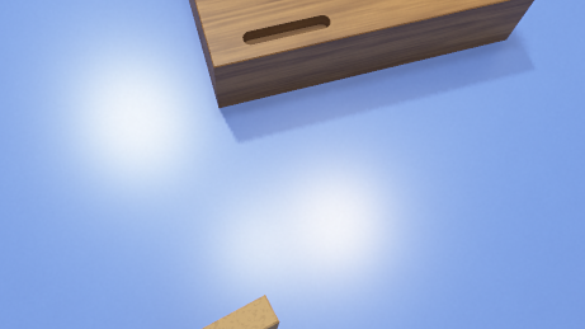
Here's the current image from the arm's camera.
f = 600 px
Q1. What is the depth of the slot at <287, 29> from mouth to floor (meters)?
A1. roughly 0.008 m

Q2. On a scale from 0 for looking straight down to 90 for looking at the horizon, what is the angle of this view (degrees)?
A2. roughly 21 deg

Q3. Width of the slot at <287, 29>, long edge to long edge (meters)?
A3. roughly 0.008 m

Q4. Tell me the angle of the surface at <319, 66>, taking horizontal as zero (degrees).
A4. roughly 90 deg

